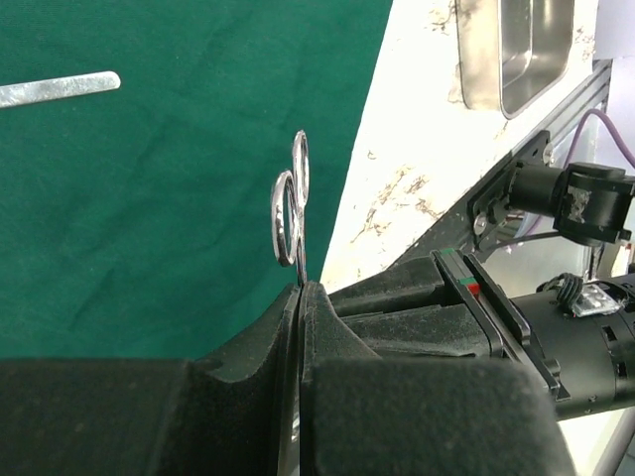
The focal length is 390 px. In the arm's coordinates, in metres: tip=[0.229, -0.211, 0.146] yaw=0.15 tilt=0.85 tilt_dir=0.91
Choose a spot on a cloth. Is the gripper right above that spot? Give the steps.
Cloth: pixel (149, 218)
Spot straight below the gripper: (178, 221)
Error right in the picture ~ -0.016 m
Error up in the picture ~ 0.006 m
Picture right, in the arm's axes = (cos(yaw), sin(yaw)) = (cos(0.15), sin(0.15)) = (0.989, 0.149)
Picture up, in the arm's axes = (-sin(yaw), cos(yaw)) = (-0.149, 0.989)
Move = error right * picture right + error up * picture up = -0.016 * (0.989, 0.149) + 0.006 * (-0.149, 0.989) = (-0.017, 0.004) m
Target = tip + move = (0.229, -0.211) + (-0.017, 0.004) = (0.212, -0.207) m
Length of the move = sqrt((-0.017)**2 + 0.004**2) = 0.017 m
Lined up (within 0.02 m)? 0.017 < 0.02, so yes
